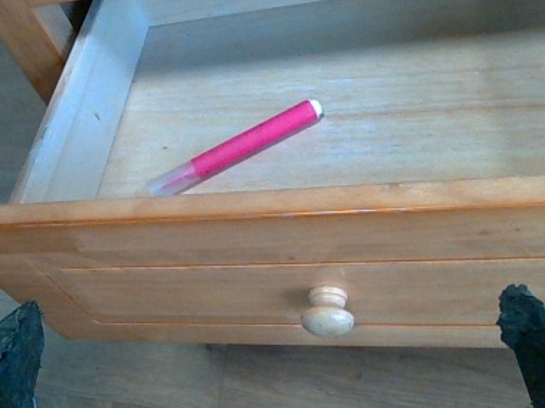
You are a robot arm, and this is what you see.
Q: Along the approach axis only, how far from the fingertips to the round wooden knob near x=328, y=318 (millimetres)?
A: 126 mm
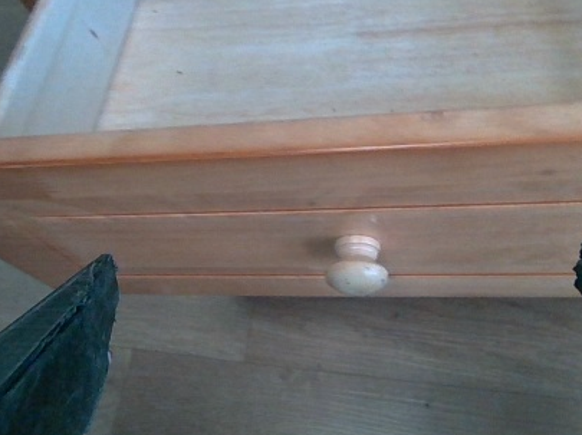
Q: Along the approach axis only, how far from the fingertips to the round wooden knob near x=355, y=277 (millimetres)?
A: 87 mm
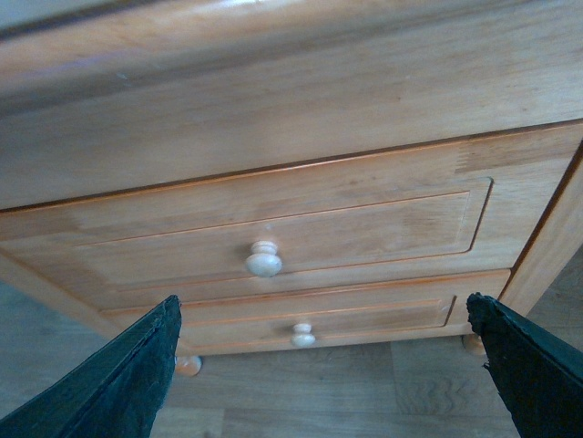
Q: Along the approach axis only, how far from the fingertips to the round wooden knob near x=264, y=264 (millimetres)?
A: 118 mm
